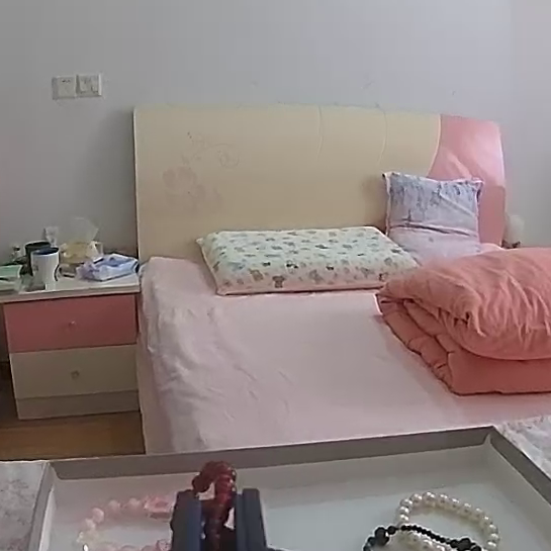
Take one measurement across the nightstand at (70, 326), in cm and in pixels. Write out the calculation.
Real span ≈ 46.4 cm
Edges: (67, 278), (78, 415)
Apparent span = √((78 - 67)² + (415 - 278)²) = 137 px
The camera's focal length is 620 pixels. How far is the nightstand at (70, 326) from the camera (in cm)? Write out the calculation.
Distance from the camera = focal length · real span / apparent span = 620 · 46.4 / 137 = 210.0 cm
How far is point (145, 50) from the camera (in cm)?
202.7
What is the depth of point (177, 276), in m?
2.01
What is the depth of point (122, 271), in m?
2.06
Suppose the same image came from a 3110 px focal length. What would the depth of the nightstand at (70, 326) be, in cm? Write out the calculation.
Distance from the camera = focal length · real span / apparent span = 3110 · 46.4 / 137 = 1053.3 cm
